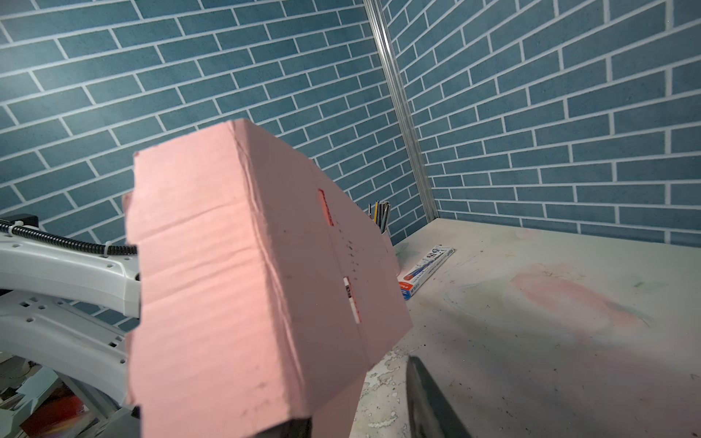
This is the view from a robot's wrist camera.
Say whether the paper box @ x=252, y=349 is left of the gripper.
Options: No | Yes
Yes
